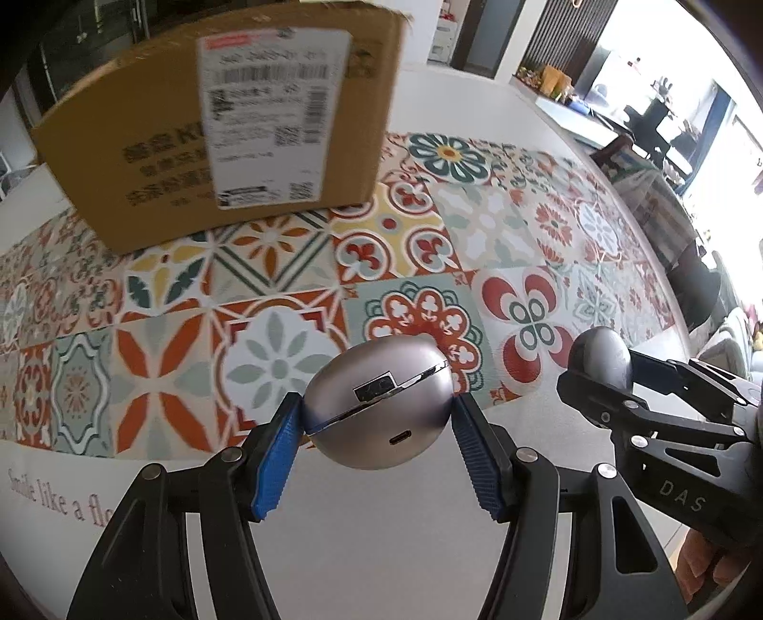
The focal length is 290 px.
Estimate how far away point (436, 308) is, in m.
0.198
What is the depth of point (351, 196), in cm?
20.8
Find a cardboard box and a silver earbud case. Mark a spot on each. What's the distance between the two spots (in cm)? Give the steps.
Cardboard box: pixel (214, 124), depth ≈ 11.6 cm
Silver earbud case: pixel (378, 406), depth ≈ 10.0 cm
Difference in the image plane ≈ 16.7 cm
Depth difference = 11.6 - 10.0 = 1.6 cm
Straight-line distance = sqrt(difference in the image plane^2 + depth difference^2) = sqrt(16.7^2 + 1.6^2) = 16.8 cm
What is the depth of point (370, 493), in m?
0.148
